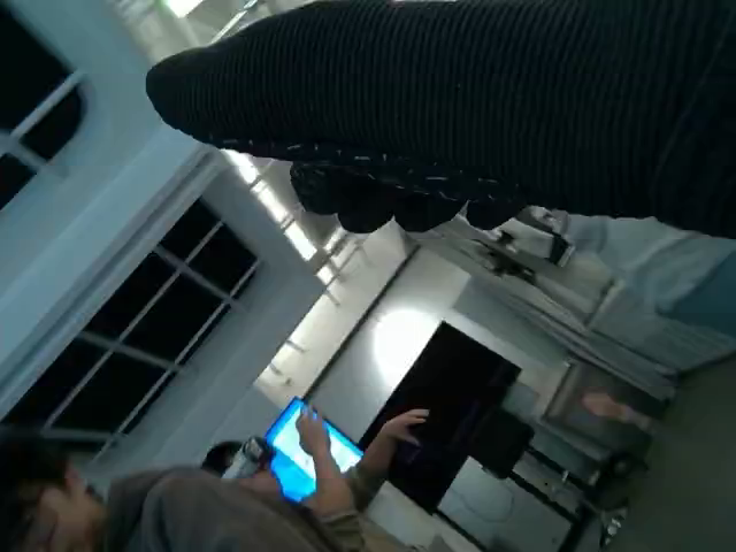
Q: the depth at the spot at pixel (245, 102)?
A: ~0.078 m
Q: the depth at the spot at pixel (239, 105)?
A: ~0.079 m
